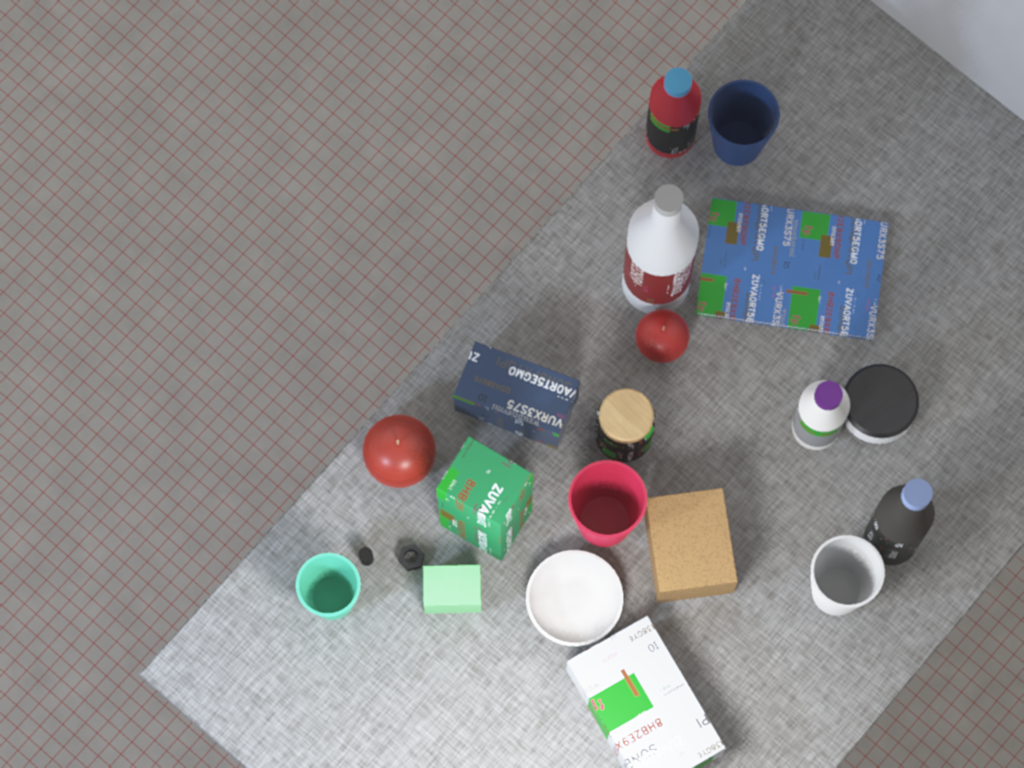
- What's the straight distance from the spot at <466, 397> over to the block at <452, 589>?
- 0.7 feet.
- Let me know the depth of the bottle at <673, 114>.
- 10.7 feet.
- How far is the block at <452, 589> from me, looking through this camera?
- 10.6 feet.
